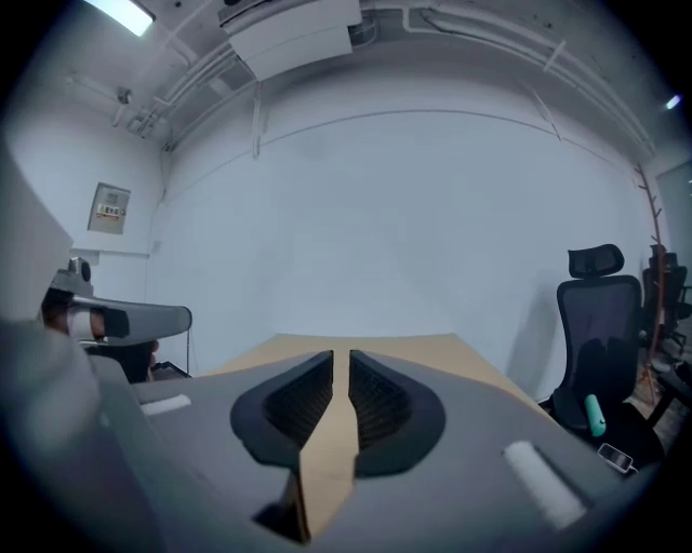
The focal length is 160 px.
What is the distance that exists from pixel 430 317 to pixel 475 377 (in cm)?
39.7

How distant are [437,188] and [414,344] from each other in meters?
0.797

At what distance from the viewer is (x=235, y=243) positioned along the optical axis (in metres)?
1.034

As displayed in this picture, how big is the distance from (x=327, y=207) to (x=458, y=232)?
72.0cm

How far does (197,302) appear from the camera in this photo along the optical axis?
3.710 feet

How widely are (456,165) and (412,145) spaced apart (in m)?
0.283

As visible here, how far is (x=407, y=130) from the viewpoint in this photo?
0.787 metres

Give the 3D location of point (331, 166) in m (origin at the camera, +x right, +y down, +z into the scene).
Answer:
(-0.080, -0.642, 0.889)

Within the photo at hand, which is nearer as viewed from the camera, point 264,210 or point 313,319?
point 313,319

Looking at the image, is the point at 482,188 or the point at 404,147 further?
the point at 404,147

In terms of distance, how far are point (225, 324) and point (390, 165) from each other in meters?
1.539

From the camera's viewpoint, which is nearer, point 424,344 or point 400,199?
point 424,344

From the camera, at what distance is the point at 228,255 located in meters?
1.045

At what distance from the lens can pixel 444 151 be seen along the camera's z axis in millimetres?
738

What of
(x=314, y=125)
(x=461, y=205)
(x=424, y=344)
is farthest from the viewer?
(x=314, y=125)

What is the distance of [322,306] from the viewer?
0.869 m

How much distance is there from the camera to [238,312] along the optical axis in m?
1.006

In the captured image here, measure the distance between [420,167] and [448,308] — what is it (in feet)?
2.523

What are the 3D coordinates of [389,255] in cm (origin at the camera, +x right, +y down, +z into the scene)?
(22.6, -8.7, 80.2)

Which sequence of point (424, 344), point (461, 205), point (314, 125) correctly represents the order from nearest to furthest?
point (424, 344) < point (461, 205) < point (314, 125)

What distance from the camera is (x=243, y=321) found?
99.1 cm

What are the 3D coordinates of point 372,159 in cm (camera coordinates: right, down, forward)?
(16.1, -66.0, 83.4)

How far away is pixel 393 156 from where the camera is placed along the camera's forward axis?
80.7 cm
